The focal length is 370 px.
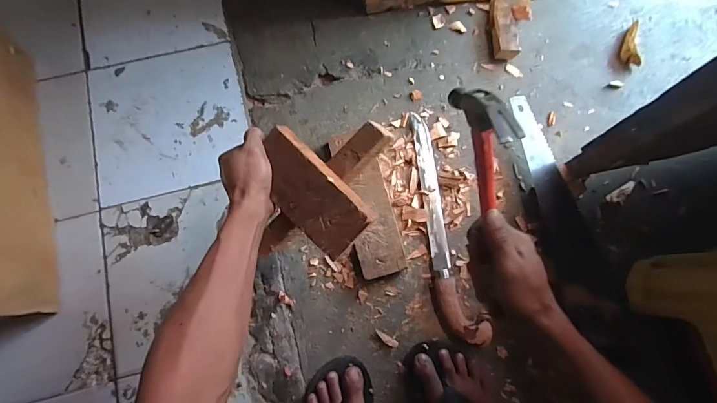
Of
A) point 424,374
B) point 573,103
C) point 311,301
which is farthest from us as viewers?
point 573,103

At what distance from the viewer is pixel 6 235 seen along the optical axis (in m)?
0.558

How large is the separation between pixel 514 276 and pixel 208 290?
304 millimetres

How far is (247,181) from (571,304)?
1.845 ft

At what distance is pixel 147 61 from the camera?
751 millimetres

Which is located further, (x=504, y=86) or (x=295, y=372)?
(x=504, y=86)

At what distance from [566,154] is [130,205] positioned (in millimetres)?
818

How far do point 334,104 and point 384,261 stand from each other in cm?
32.3

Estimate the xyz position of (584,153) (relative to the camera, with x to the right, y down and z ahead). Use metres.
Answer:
(0.391, -0.083, 0.641)

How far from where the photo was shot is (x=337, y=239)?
18.50 inches

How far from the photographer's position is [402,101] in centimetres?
73.7

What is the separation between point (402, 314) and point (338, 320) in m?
0.113

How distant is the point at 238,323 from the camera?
0.383m

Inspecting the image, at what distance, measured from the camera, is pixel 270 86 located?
0.758 meters

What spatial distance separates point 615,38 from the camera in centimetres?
76.6

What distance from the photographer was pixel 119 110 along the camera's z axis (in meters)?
0.719

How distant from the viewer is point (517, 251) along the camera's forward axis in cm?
36.9

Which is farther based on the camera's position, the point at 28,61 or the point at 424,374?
the point at 28,61

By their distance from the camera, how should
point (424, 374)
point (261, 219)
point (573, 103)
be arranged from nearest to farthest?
point (261, 219), point (424, 374), point (573, 103)

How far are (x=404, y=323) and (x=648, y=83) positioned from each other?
0.675 m

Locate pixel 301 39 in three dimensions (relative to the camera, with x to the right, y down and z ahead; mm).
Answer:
(-119, -339, 779)

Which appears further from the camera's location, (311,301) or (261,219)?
(311,301)

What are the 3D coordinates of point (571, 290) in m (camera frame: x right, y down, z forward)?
(0.364, 0.152, 0.636)
